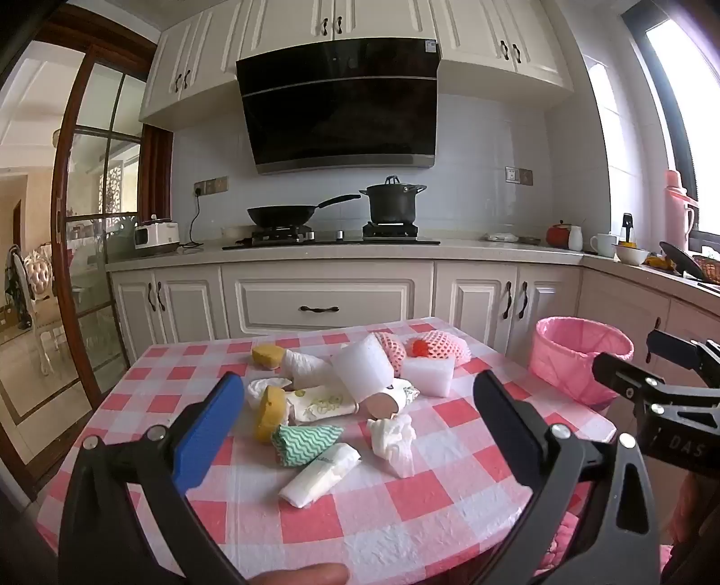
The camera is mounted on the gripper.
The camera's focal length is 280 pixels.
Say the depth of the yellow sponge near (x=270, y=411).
29.6 cm or so.
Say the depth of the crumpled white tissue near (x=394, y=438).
28.3 cm or so.
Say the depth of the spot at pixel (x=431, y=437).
32.2 cm or so.
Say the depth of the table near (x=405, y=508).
21.7 cm or so.
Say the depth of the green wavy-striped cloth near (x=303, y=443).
26.9 cm or so.
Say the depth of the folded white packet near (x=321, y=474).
23.6 cm or so.
